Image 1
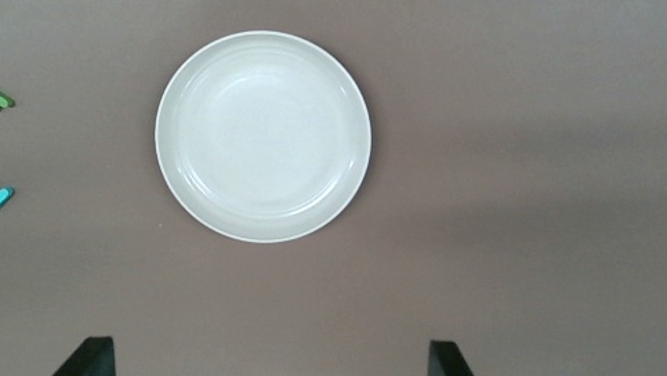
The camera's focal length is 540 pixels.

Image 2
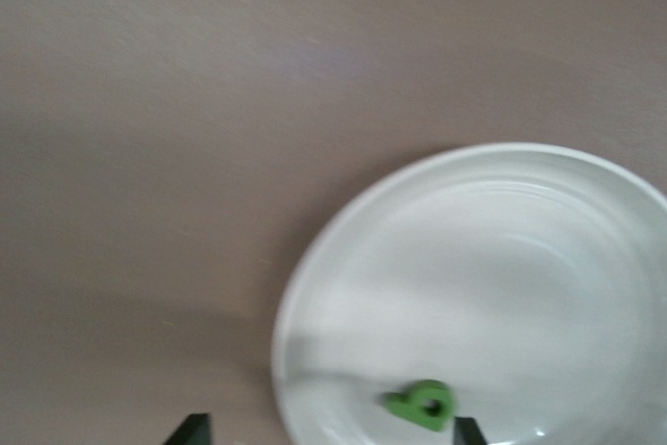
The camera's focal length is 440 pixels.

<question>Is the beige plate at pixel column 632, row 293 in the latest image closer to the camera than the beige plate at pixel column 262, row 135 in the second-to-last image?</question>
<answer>yes</answer>
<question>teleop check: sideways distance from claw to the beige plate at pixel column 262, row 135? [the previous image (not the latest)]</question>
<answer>left by 32 millimeters</answer>
